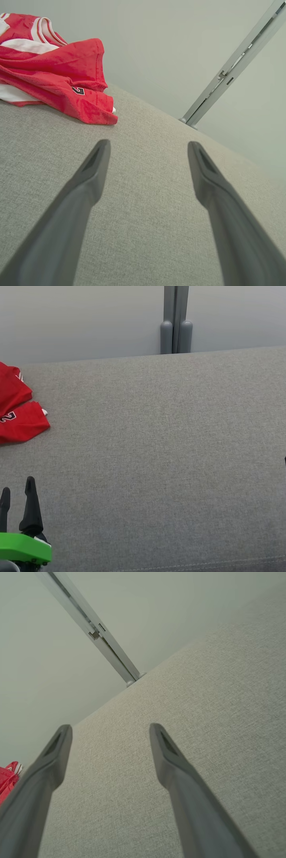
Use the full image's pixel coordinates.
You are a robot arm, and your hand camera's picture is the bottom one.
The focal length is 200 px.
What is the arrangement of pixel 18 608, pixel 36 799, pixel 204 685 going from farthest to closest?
pixel 18 608
pixel 204 685
pixel 36 799

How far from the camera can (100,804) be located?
27.8cm

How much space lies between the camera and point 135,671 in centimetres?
85.2

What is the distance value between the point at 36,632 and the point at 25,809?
2.696 ft

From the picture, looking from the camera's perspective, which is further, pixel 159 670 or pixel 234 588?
pixel 234 588

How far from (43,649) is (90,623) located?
0.219 meters

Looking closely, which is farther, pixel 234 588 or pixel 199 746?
pixel 234 588

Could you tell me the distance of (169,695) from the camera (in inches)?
14.46

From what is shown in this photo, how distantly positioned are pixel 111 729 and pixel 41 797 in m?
0.333

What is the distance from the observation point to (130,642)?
779mm

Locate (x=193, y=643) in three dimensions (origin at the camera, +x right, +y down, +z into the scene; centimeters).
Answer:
(11.2, -16.1, 47.3)

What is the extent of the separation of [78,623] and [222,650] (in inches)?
21.97

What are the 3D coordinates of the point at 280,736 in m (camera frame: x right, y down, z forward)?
(0.134, 0.022, 0.221)

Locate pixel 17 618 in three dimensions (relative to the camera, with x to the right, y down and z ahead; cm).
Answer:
(-46.9, -37.0, 65.9)

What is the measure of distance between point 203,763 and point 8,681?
87.5cm

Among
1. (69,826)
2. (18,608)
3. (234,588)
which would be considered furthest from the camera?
(234,588)

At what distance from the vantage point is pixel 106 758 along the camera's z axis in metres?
0.339

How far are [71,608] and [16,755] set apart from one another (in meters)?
0.842

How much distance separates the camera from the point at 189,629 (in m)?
0.787

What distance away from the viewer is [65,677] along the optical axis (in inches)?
32.00

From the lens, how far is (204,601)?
0.740 metres

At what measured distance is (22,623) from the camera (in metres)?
0.672

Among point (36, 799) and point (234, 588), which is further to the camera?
point (234, 588)
